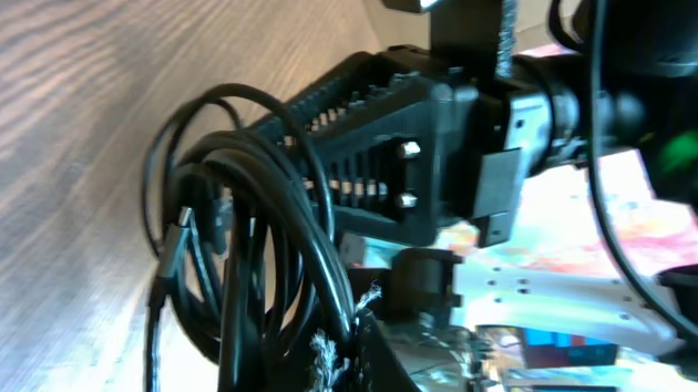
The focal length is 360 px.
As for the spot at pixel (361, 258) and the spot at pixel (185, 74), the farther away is the spot at pixel (361, 258).
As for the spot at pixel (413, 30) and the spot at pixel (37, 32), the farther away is the spot at pixel (413, 30).
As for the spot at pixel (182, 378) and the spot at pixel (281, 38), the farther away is the spot at pixel (281, 38).
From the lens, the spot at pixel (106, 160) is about 24 cm away.
